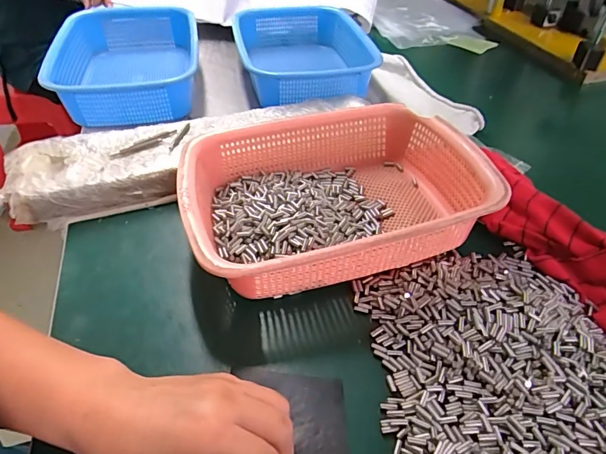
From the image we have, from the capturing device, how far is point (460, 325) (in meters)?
0.358

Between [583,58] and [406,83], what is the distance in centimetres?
29.6

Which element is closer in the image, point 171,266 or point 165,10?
point 171,266

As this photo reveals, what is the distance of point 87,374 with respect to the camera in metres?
0.273

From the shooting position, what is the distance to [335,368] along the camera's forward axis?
0.346m

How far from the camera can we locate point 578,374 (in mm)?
323

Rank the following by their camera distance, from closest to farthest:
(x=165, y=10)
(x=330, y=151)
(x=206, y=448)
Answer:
(x=206, y=448), (x=330, y=151), (x=165, y=10)

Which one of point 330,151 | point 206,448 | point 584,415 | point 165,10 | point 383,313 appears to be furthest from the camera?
point 165,10

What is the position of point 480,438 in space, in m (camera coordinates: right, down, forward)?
(0.126, 0.151, 0.301)

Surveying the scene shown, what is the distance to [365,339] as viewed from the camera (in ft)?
1.200

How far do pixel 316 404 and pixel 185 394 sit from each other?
0.107 metres

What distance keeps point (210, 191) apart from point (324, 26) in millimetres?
478

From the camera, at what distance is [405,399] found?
0.323 m

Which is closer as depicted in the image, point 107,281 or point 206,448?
point 206,448

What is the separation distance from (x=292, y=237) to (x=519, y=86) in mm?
583

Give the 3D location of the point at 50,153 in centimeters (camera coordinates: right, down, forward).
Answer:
(-28.8, -8.3, 48.1)

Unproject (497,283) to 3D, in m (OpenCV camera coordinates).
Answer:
(0.179, 0.052, 0.388)

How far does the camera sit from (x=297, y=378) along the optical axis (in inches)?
13.28

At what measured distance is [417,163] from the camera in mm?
512

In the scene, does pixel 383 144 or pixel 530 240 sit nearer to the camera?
pixel 530 240

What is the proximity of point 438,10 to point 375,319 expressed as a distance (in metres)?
0.912

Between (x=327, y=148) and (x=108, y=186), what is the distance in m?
0.255

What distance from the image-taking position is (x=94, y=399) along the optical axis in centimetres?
25.5
